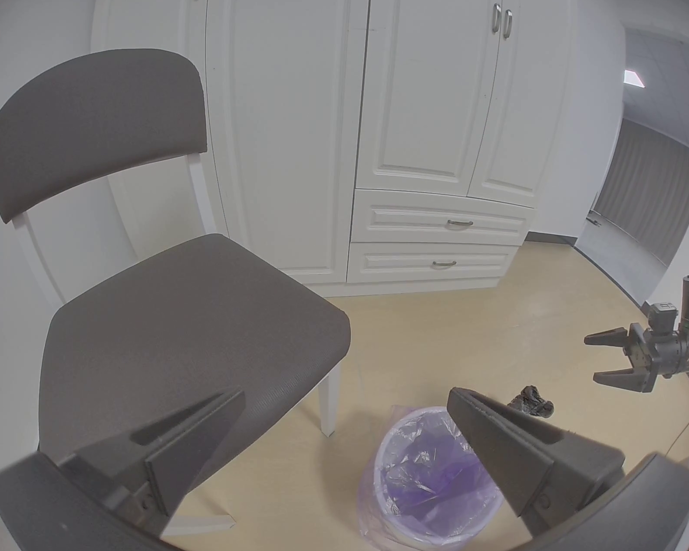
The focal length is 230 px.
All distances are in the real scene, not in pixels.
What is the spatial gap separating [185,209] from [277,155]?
1.104ft

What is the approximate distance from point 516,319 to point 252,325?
110.3cm

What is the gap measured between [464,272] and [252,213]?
0.878 meters

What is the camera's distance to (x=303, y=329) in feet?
0.779

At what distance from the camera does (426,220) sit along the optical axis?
74.0 cm

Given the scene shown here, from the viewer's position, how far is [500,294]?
1.000 meters

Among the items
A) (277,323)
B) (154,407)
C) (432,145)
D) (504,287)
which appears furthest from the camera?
(504,287)

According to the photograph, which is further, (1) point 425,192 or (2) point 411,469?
(1) point 425,192

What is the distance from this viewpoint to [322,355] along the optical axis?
216 millimetres

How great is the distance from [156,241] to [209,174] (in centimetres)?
32.9

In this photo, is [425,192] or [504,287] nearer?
[425,192]

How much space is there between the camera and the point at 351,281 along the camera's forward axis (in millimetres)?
872

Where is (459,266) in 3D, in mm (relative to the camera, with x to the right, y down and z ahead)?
(490, -40, 900)

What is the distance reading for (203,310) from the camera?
0.244m

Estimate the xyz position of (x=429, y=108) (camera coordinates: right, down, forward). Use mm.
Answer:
(238, -472, 524)

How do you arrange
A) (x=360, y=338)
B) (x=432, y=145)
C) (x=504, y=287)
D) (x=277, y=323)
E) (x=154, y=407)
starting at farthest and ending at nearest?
(x=504, y=287)
(x=360, y=338)
(x=432, y=145)
(x=277, y=323)
(x=154, y=407)

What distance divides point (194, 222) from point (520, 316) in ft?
4.513

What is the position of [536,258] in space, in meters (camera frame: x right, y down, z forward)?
(1.433, -0.135, 1.360)

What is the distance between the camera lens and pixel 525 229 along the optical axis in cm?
81.6

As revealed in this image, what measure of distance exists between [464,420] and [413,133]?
2.280ft

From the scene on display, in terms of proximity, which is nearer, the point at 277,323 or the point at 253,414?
the point at 253,414

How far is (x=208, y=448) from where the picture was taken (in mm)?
60

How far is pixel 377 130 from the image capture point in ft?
1.814
